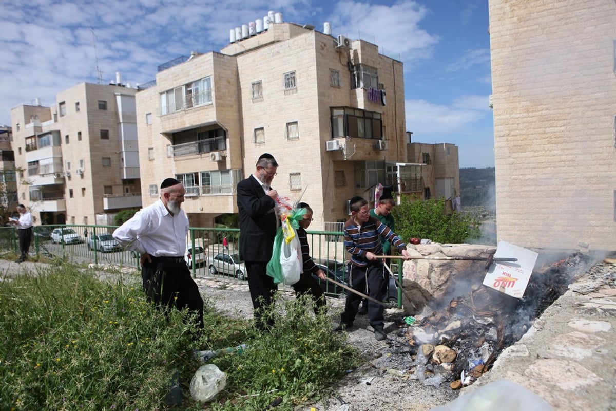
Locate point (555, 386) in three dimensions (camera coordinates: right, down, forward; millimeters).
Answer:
(1588, 1157, 2531)

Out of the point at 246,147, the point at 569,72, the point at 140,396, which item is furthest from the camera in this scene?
the point at 246,147

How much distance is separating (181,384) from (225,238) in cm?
441

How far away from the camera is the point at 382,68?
24.6 m

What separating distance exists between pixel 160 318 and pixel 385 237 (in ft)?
8.80

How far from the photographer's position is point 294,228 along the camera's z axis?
4.16 meters

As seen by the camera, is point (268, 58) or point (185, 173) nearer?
point (268, 58)

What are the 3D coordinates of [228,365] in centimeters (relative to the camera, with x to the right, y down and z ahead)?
(-73, 145, 360)

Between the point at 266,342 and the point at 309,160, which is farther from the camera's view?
the point at 309,160

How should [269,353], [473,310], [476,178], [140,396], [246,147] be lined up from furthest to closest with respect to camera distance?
[246,147]
[476,178]
[473,310]
[269,353]
[140,396]

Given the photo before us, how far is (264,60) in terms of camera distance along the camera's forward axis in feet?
75.5

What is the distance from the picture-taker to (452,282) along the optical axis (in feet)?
16.3

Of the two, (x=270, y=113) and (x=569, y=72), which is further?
(x=270, y=113)

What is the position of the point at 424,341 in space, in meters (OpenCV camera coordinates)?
(1.22, 1.42, 4.12)

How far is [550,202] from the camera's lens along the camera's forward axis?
1036cm

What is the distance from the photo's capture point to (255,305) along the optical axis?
13.3 ft

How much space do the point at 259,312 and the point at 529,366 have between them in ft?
7.72

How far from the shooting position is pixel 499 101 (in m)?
10.7

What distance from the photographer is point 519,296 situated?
4.17 m

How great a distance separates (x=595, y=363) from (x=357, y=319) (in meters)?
2.69

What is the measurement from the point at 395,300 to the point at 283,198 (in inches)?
93.2

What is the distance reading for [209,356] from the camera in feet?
12.0

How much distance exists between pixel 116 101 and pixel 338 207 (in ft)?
87.2
